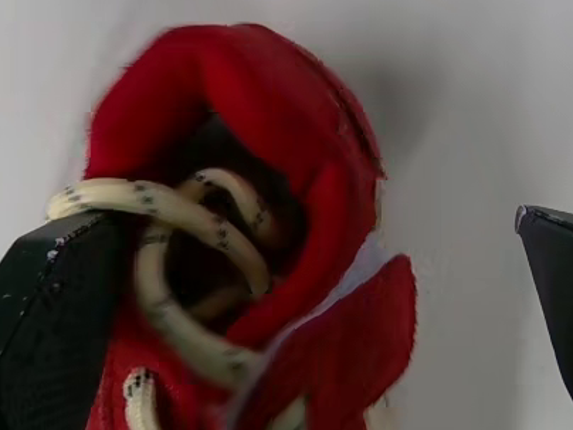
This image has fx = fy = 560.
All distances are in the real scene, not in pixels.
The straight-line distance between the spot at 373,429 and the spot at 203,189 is 2.1 inches.
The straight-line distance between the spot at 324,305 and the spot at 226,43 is 1.7 inches.
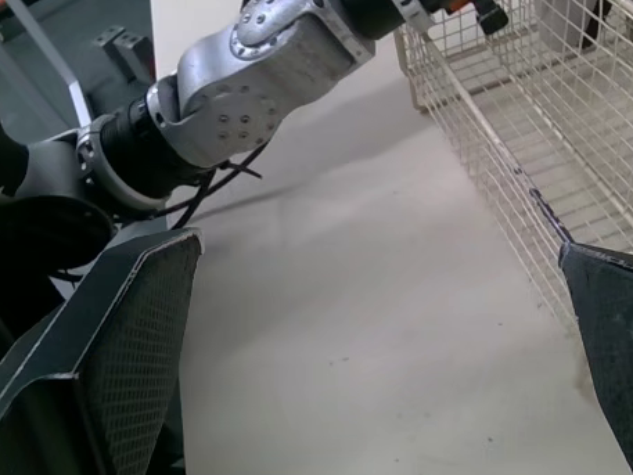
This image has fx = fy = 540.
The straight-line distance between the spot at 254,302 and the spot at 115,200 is 4.1 inches.
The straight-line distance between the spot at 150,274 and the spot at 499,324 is 9.4 inches.
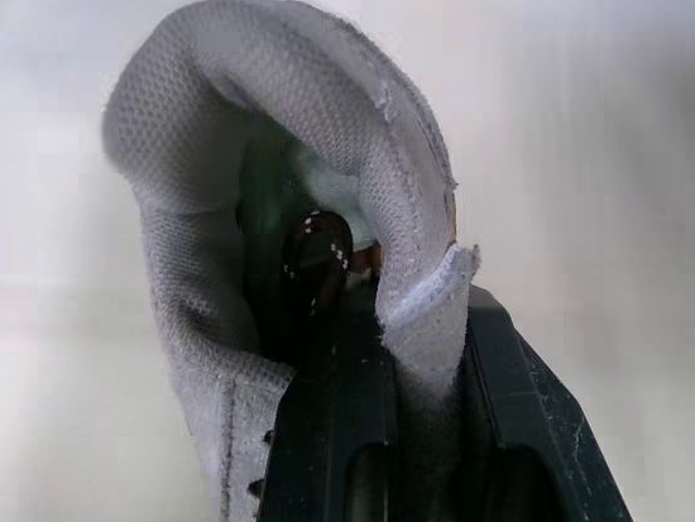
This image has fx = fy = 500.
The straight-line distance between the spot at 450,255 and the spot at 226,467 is 1.8 inches.
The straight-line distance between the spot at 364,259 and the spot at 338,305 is 0.4 inches.
